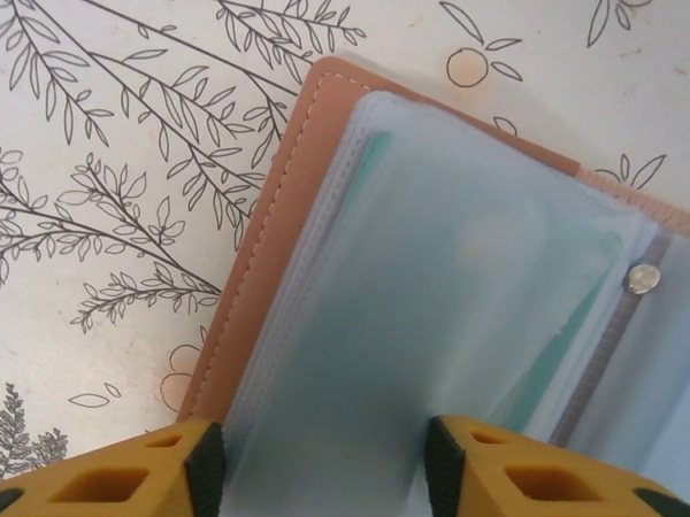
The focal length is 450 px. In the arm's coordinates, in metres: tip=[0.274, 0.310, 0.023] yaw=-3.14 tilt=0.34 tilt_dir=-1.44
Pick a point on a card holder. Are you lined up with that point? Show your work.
Card holder: at (282, 234)
Spot straight below the gripper: (326, 431)
Error right in the image ≈ -0.010 m
Error up in the image ≈ 0.042 m
Image right, in the arm's axes = (cos(yaw), sin(yaw)) = (cos(-3.14), sin(-3.14)) = (-1.000, -0.002)
Image up, in the arm's axes = (-sin(yaw), cos(yaw)) = (0.002, -1.000)
Move = error right * image right + error up * image up = -0.010 * (-1.000, -0.002) + 0.042 * (0.002, -1.000) = (0.010, -0.042) m
Goal = tip + move = (0.274, 0.310) + (0.010, -0.042) = (0.284, 0.268) m
Length of the move = sqrt(0.010^2 + (-0.042)^2) = 0.043 m
Lined up (within 0.02 m)? 0.043 >= 0.02, so no
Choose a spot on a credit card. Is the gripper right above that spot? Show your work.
Credit card: at (372, 152)
Spot straight below the gripper: (326, 431)
Error right in the image ≈ 0.009 m
Error up in the image ≈ 0.059 m
Image right, in the arm's axes = (cos(yaw), sin(yaw)) = (cos(-3.14), sin(-3.14)) = (-1.000, -0.002)
Image up, in the arm's axes = (-sin(yaw), cos(yaw)) = (0.002, -1.000)
Move = error right * image right + error up * image up = 0.009 * (-1.000, -0.002) + 0.059 * (0.002, -1.000) = (-0.009, -0.059) m
Goal = tip + move = (0.274, 0.310) + (-0.009, -0.059) = (0.265, 0.251) m
Length of the move = sqrt((-0.009)^2 + (-0.059)^2) = 0.060 m
Lined up (within 0.02 m)? 0.060 >= 0.02, so no
